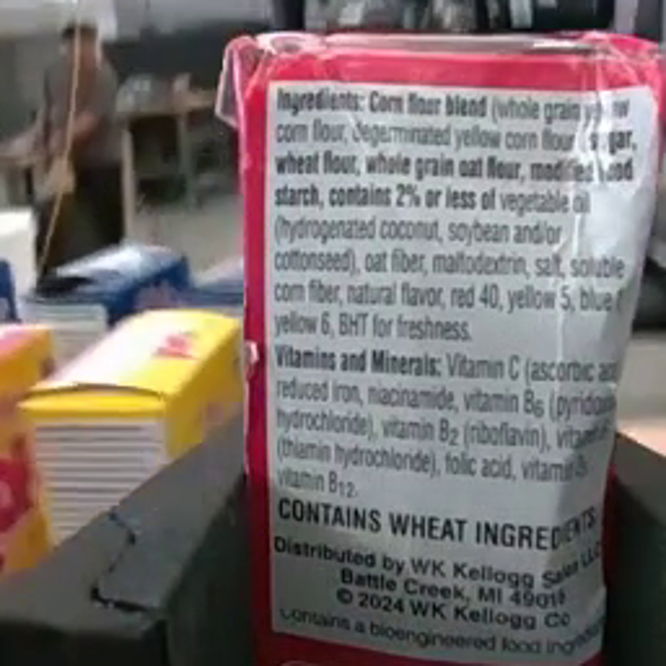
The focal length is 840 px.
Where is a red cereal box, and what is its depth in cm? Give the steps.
Location: (449, 156)
Endpoints: (250, 393), (615, 393)
Span in pixels = 615 - 250 = 365 px
Actual span: about 3.3 cm
Depth = focal length * actual span / span in pixels = 840 * 3.3 / 365 = 7.6 cm
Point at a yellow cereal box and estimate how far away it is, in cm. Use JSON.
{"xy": [128, 408], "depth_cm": 22.0}
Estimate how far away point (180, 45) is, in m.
4.642
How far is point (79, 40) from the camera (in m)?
4.598
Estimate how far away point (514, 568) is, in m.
0.076
